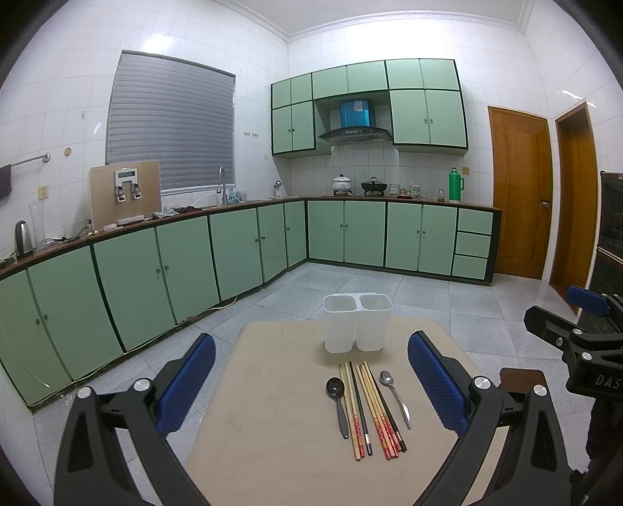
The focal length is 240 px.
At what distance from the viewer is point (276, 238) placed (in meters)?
2.289

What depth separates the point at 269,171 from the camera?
2.858m

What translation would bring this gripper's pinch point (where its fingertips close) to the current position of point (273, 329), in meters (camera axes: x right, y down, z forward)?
(-0.102, 0.142, 0.499)

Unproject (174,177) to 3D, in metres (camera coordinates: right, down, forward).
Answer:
(-1.207, -0.770, 1.759)

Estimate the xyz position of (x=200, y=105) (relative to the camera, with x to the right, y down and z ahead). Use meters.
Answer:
(-1.089, -1.569, 1.779)

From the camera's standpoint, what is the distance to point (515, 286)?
184.6 centimetres

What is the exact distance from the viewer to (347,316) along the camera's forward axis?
1.580ft

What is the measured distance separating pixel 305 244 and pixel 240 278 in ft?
3.603

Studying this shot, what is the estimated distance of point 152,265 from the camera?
1234 mm

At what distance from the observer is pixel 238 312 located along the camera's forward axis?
1.738m

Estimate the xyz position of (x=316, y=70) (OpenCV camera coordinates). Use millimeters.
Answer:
(73, -2746, 2538)

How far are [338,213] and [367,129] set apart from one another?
984 millimetres

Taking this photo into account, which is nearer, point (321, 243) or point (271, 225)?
point (271, 225)

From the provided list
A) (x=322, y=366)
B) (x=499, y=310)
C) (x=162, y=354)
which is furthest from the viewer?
(x=499, y=310)

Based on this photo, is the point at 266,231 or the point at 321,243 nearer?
the point at 266,231

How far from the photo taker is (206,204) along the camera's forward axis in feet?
6.973

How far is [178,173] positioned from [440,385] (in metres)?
2.281

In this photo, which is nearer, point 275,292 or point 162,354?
point 162,354

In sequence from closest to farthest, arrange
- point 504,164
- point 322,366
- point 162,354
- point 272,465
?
point 272,465 < point 322,366 < point 162,354 < point 504,164

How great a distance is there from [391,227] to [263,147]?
181.6 centimetres

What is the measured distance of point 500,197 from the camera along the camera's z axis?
2.006 meters

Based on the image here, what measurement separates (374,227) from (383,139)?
108.9cm

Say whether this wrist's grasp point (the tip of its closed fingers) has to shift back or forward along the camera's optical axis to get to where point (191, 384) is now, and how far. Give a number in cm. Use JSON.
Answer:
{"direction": "back", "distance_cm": 4.5}

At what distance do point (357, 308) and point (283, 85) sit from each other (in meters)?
3.140

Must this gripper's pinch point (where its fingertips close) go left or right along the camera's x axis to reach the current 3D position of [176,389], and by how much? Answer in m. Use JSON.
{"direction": "left", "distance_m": 0.053}

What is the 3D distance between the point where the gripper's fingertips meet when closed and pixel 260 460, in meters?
0.304

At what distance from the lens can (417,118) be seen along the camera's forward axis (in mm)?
1885
